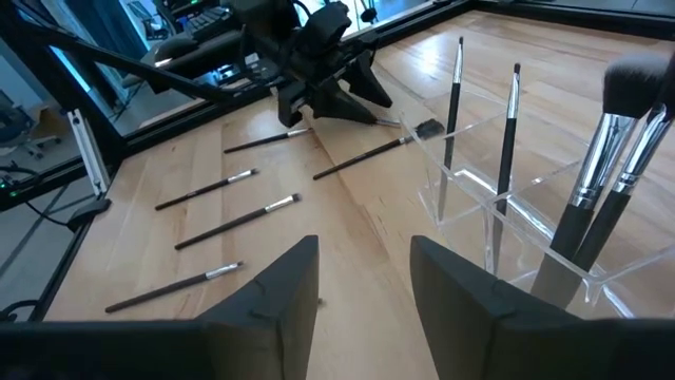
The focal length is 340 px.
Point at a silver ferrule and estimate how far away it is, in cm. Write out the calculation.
Pixel: (613, 132)
Endpoints: (576, 206), (621, 116)
Span in the image = sqrt((621 - 576)^2 + (206 - 116)^2) = 101 px
Real span ≈ 4.6 cm
Depth = focal length * real span / span in the image = 340 * 4.6 / 101 = 15.5 cm
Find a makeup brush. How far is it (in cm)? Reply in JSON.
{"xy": [429, 128], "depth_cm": 38.5}
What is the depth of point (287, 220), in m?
0.341
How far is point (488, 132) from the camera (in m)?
0.348
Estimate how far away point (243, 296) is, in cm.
6.5
